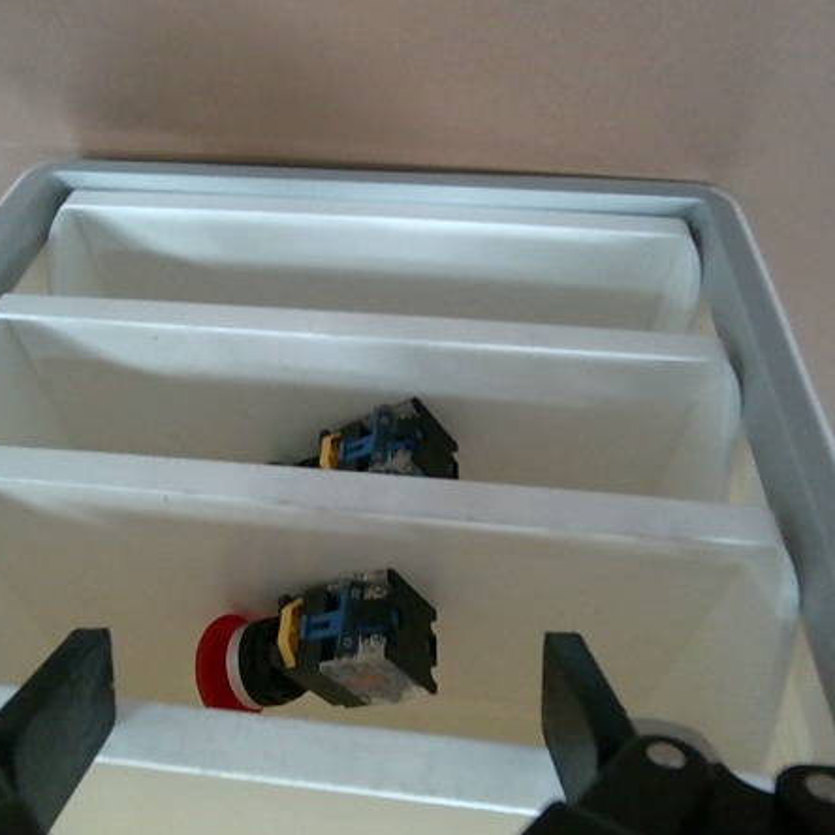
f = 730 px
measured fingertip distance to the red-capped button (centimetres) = 7.0
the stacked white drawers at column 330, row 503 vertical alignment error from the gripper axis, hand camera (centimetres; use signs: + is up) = 3.0
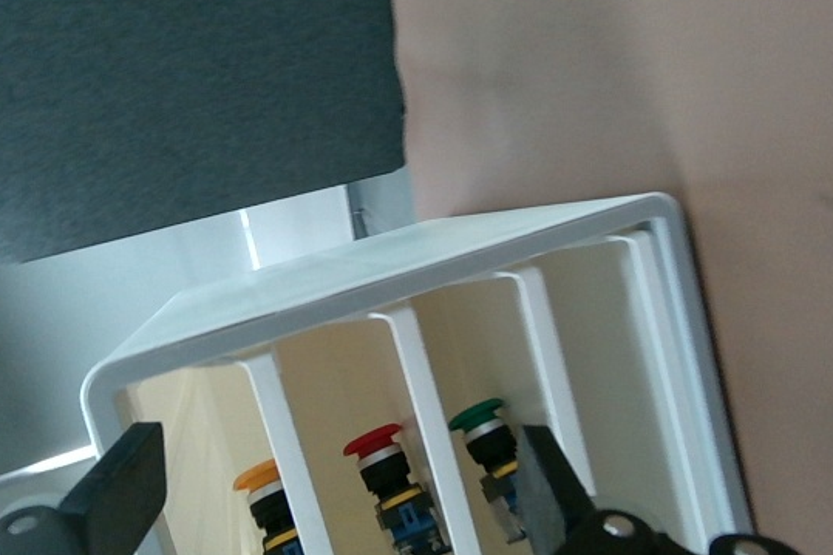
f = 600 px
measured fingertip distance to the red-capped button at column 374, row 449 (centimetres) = 20.3
